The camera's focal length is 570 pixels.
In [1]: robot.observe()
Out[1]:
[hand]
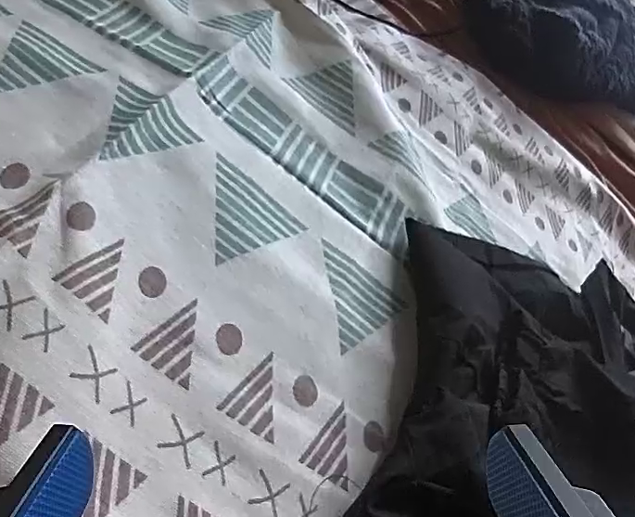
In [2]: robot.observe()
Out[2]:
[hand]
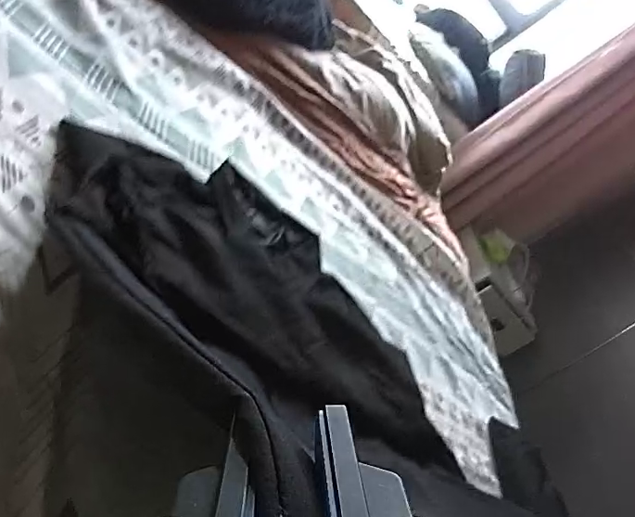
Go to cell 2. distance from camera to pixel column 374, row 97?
Close to 134.1 centimetres.
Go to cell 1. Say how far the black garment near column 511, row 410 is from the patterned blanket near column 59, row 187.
Approximately 27.3 centimetres.
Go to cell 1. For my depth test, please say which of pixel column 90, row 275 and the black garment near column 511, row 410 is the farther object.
The more distant is the black garment near column 511, row 410.
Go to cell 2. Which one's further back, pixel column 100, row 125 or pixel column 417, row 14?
Pixel column 417, row 14 is more distant.
